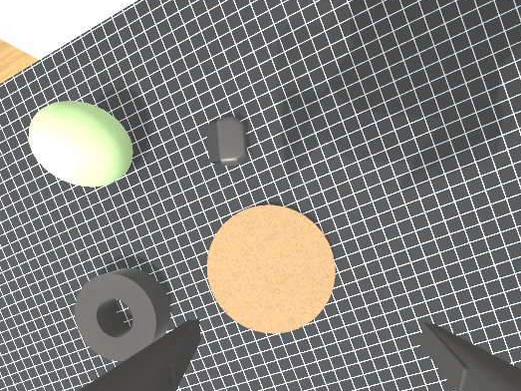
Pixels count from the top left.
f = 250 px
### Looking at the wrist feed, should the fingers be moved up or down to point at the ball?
up

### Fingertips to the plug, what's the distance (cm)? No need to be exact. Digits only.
15

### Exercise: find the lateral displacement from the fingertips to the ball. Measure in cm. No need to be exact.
14 left

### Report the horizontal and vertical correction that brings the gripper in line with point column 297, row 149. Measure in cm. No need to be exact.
0 left / 7 up

